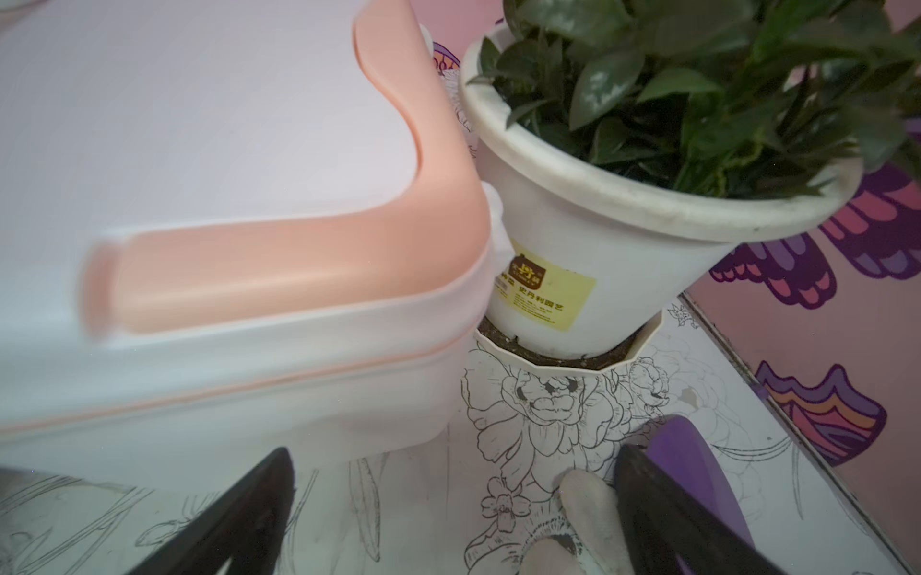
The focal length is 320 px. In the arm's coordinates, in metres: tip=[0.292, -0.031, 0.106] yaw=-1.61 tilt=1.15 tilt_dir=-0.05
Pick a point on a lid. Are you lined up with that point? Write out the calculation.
Lid: at (228, 200)
Going straight down, the gripper lands at: (447, 509)
Gap right in the picture ≈ -0.051 m
Gap up in the picture ≈ 0.036 m
Picture right, in the arm's axes = (cos(yaw), sin(yaw)) = (cos(-1.61), sin(-1.61)) = (-0.039, -0.999)
Picture up, in the arm's axes = (-sin(yaw), cos(yaw)) = (0.999, -0.039)
Move = gap right × picture right + gap up × picture up = -0.051 × (-0.039, -0.999) + 0.036 × (0.999, -0.039) = (0.038, 0.050) m
Target = tip + move = (0.292, -0.031) + (0.038, 0.050) = (0.330, 0.019) m
Length of the move = √(0.038² + 0.050²) = 0.063 m
Lined up (within 0.02 m)? 0.063 ≥ 0.02, so no
